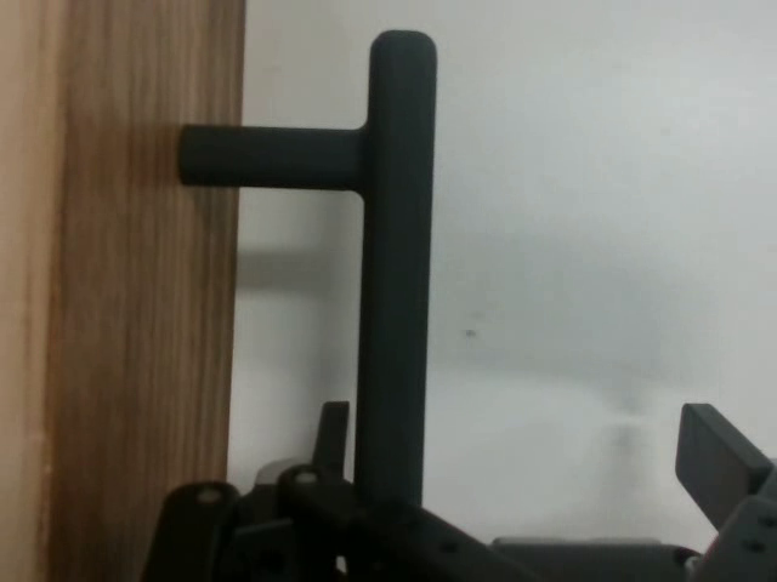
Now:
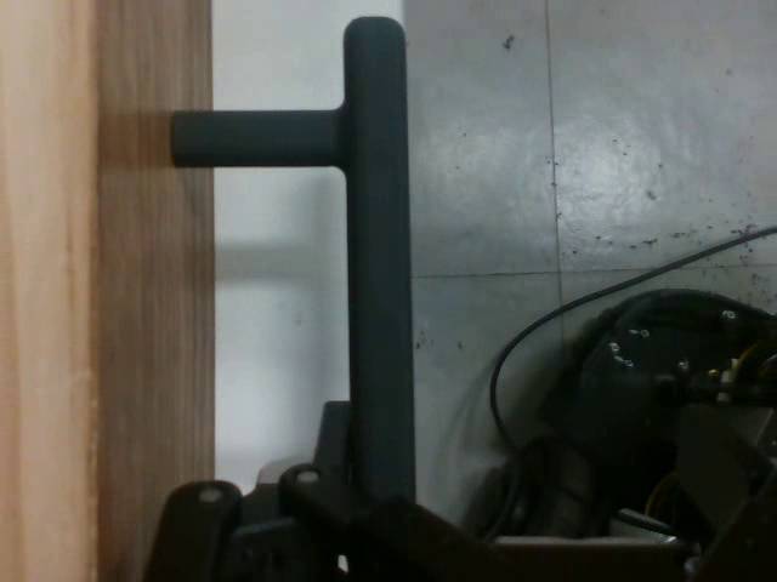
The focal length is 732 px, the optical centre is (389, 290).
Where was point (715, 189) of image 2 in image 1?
out of view
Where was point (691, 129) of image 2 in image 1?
out of view
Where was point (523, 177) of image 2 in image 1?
out of view
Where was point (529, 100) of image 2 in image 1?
out of view
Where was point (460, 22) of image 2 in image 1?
out of view
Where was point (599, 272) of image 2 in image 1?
out of view
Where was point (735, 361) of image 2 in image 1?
out of view
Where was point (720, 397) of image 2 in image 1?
out of view
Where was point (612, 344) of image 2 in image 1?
out of view
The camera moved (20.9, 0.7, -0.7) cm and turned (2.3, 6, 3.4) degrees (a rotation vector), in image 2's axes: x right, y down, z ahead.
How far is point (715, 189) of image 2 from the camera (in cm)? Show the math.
In image 1: out of view, so can't triangulate
Estimated depth ≈ 79.6 cm
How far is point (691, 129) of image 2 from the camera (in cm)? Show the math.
In image 1: out of view, so can't triangulate
Estimated depth ≈ 79.9 cm
